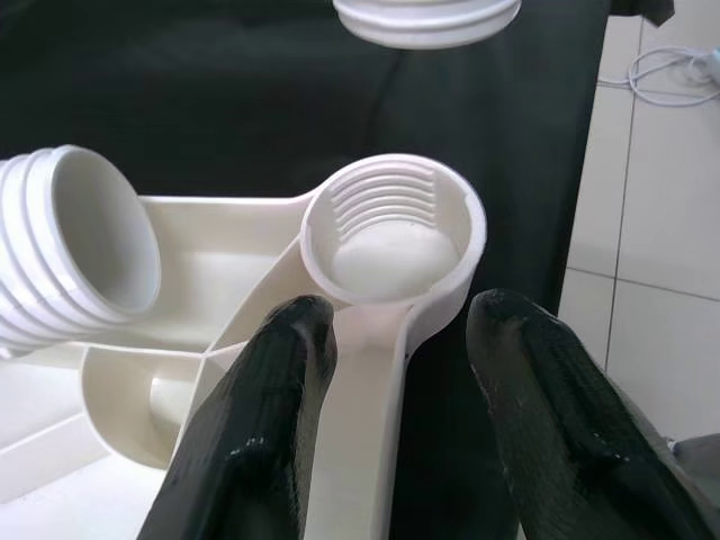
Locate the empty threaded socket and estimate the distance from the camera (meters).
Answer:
[394, 236], 0.181 meters

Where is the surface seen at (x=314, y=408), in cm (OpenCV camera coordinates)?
(-0.9, 2.3, 7.7)

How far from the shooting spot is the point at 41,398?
0.555ft

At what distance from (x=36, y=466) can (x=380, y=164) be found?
167 mm

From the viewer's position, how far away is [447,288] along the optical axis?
0.14m

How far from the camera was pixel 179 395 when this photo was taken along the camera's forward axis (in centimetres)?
17.2

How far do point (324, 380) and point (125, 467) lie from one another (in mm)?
117

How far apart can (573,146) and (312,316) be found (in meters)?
0.17

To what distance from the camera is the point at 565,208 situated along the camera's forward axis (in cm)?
19.3

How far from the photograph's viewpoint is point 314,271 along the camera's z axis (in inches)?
6.08

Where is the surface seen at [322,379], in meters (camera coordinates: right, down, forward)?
(-0.008, 0.020, 0.084)

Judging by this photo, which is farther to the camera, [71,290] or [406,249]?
[406,249]

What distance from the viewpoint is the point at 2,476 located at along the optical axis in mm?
159

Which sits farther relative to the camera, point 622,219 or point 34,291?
point 622,219

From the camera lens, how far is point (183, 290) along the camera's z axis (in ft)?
0.60

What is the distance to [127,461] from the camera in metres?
0.15

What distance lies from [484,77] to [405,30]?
98 millimetres

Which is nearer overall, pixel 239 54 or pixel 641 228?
pixel 239 54
